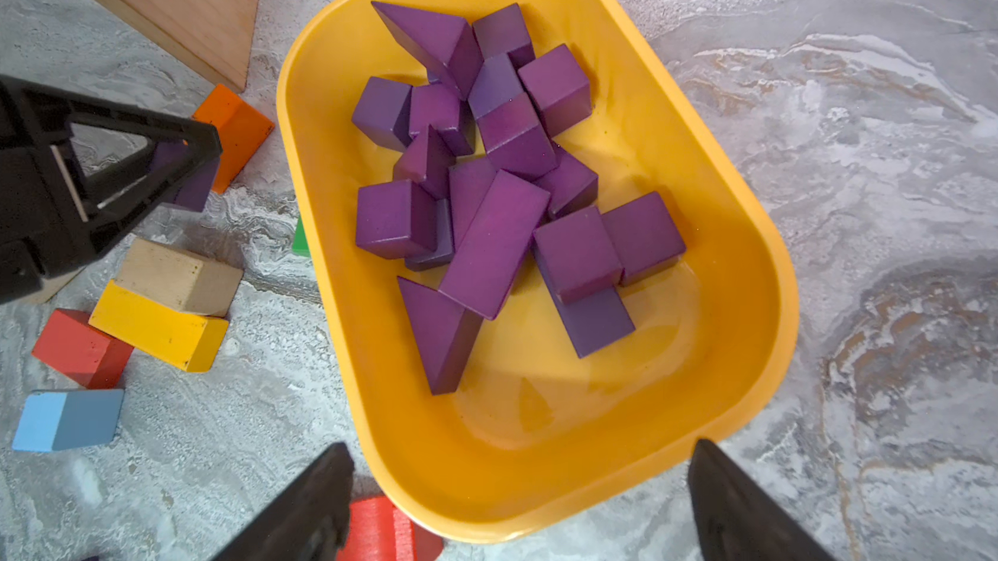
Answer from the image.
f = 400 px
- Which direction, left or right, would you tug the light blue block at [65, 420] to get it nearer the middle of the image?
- Right.
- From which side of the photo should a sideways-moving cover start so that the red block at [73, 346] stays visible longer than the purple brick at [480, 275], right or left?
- Right.
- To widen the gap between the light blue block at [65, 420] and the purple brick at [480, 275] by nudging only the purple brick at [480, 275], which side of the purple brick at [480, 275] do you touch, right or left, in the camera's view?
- Left.
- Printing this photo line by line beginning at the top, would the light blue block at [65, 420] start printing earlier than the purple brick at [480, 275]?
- No.
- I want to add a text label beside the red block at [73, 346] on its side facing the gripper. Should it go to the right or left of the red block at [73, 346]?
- Right.
